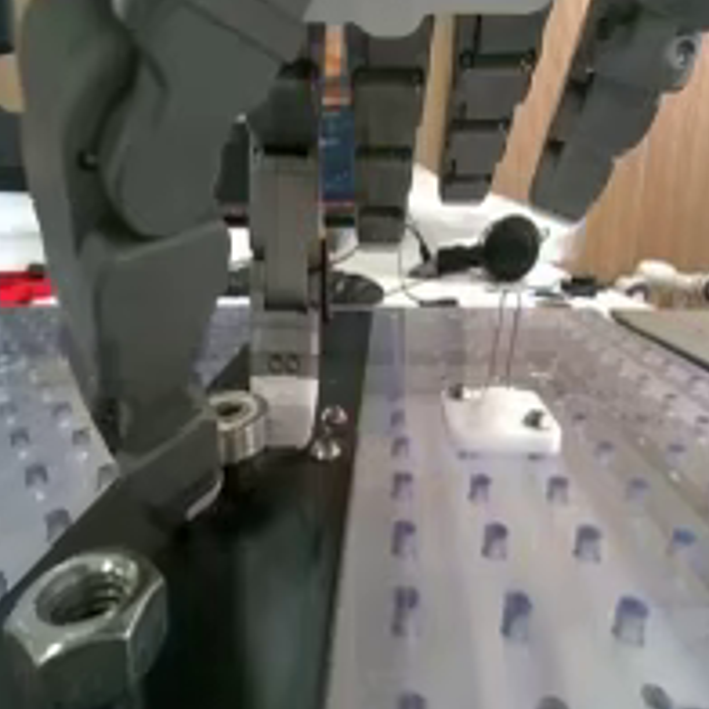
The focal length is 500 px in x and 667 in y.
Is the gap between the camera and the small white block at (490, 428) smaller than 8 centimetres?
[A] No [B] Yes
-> A
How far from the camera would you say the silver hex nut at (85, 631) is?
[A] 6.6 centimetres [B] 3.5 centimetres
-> A
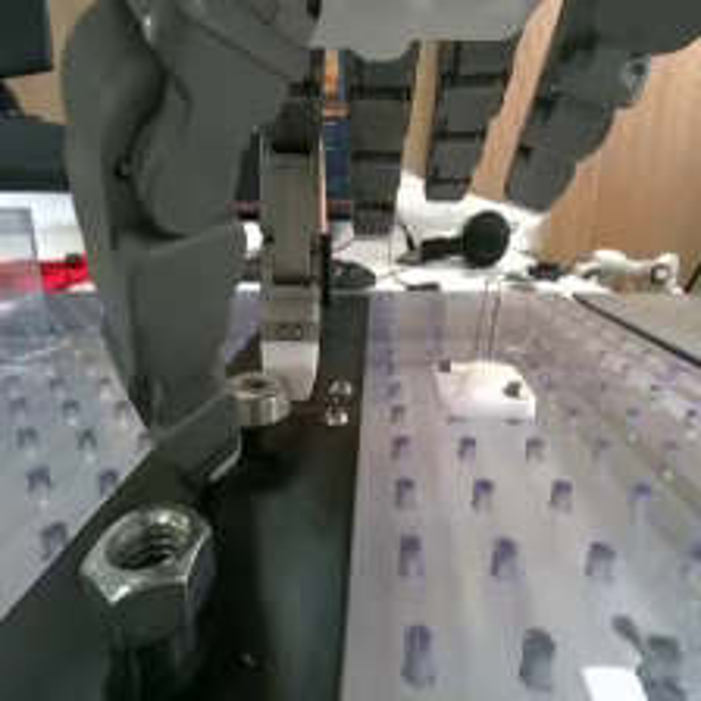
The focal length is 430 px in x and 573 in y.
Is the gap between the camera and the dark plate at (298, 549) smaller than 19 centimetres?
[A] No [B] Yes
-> B
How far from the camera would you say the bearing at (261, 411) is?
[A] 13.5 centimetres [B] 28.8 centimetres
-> A
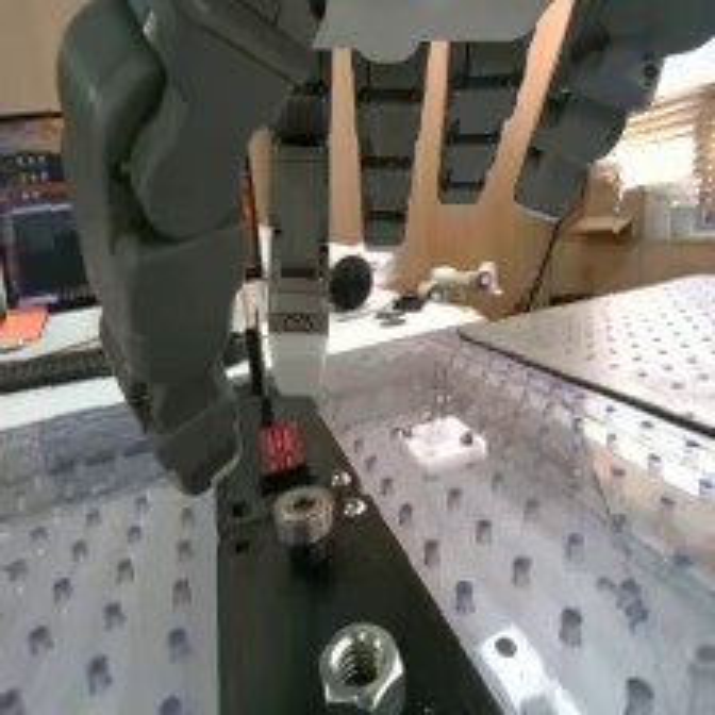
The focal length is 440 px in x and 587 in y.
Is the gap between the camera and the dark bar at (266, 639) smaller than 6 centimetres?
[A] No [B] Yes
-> A
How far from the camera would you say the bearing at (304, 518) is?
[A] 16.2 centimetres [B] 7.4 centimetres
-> A
